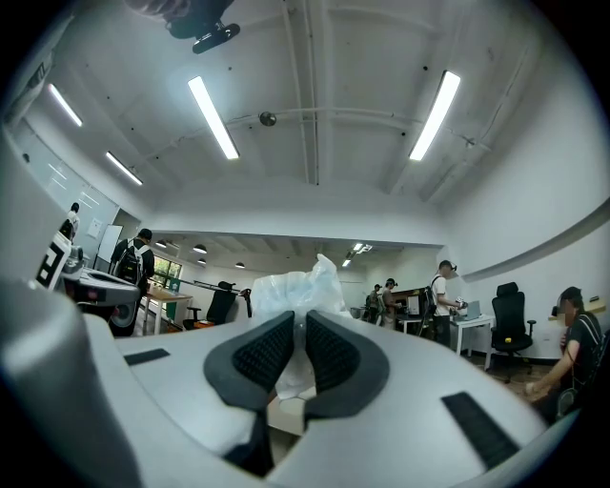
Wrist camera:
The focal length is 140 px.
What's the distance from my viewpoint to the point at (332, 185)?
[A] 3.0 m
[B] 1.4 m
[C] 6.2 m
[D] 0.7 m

[A] 3.0 m

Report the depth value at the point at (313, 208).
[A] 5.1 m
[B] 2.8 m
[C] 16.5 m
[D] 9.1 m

[B] 2.8 m

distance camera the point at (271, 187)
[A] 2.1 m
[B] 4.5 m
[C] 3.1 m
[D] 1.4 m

[C] 3.1 m

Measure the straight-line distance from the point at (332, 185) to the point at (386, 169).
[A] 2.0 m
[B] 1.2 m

[B] 1.2 m

